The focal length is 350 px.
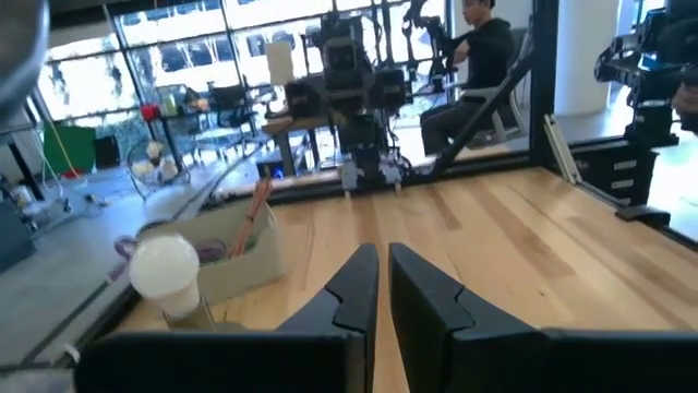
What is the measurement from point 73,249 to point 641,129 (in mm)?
3552

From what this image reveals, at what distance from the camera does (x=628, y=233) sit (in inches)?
18.41

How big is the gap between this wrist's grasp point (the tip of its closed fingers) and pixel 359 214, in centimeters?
54.8

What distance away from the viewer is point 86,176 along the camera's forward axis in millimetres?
3832

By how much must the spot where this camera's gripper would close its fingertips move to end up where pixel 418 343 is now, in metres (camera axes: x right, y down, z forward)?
(0.004, 0.012, -0.034)

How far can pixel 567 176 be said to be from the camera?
650mm

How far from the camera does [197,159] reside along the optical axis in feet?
12.352

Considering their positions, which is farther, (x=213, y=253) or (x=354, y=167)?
(x=354, y=167)

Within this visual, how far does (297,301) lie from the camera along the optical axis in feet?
1.462

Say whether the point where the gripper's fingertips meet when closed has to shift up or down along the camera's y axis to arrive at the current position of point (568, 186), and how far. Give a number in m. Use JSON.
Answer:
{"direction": "up", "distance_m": 0.044}

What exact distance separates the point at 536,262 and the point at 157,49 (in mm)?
4120

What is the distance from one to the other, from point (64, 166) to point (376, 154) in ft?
13.849

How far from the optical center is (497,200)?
620 millimetres

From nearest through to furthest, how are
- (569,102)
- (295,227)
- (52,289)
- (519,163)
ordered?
(295,227) < (519,163) < (52,289) < (569,102)

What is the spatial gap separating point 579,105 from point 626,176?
10.958 ft

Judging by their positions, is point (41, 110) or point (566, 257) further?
point (41, 110)

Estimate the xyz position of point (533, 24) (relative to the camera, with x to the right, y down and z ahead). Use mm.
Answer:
(333, -320, 639)

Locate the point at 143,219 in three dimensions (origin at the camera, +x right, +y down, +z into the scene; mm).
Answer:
(-1889, 181, 3186)

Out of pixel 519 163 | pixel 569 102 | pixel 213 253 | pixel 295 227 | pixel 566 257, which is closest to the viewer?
pixel 566 257

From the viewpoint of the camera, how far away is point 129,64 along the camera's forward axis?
3.589 meters

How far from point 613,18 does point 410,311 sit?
170.24 inches

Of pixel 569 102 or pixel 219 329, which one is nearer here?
pixel 219 329

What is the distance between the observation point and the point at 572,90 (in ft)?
11.262

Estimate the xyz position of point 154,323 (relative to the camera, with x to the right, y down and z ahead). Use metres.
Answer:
(-0.252, 0.158, 0.448)

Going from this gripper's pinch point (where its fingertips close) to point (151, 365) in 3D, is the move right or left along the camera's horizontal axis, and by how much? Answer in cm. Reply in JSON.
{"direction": "left", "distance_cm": 3.1}

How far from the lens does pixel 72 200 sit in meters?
3.653

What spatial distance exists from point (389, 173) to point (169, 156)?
3.652 metres
